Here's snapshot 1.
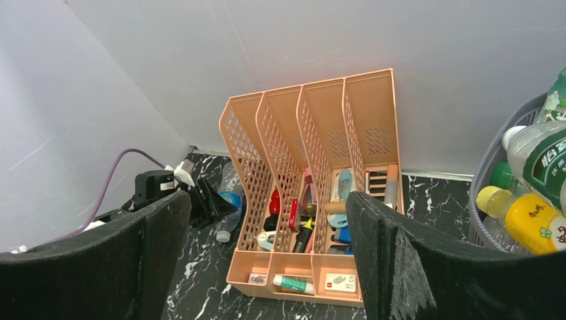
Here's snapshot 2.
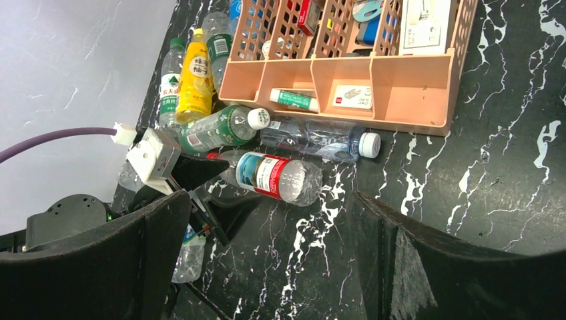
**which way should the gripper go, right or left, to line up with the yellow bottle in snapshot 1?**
Right

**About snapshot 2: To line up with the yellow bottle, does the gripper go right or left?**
Left

